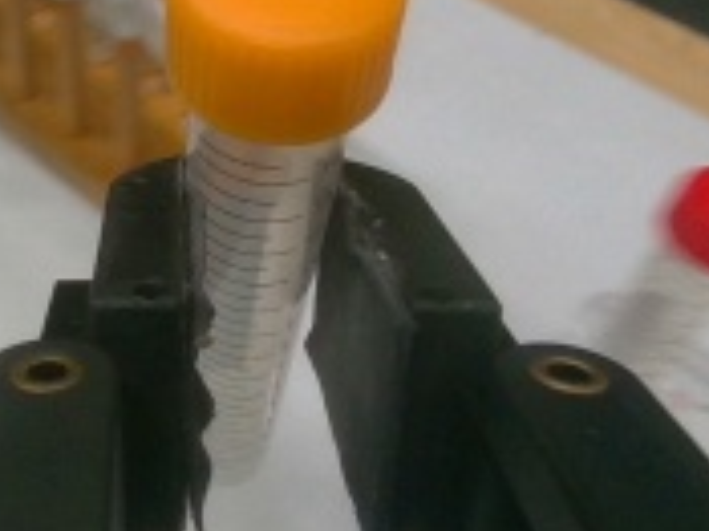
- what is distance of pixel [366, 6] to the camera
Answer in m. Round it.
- That's 0.06 meters.
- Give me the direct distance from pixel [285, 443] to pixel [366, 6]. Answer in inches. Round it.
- Looks like 9 inches.
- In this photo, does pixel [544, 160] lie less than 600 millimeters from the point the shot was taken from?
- yes
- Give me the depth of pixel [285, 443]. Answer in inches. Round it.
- It's about 11 inches away.
